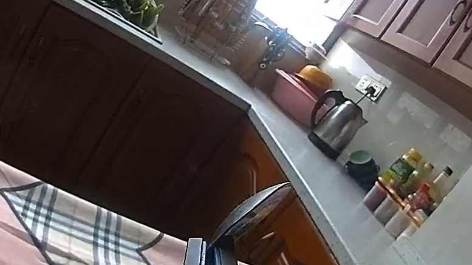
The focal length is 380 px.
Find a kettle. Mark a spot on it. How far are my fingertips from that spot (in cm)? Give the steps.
Where the fingertips would meet: at (204, 249), depth ≈ 13.1 cm
Kettle: at (333, 133), depth ≈ 135.7 cm
Ahead = object depth − fingertip depth = 135.7 − 13.1 = 122.6 cm
Right of the fingertips ≈ 48.2 cm
Down from the fingertips ≈ -10.5 cm
Total distance = √(ahead² + right² + down²) = √(122.6² + 48.2² + (-10.5)²) = 132.2 cm
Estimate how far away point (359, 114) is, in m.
1.333
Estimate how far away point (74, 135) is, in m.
1.181
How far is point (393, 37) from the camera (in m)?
1.150
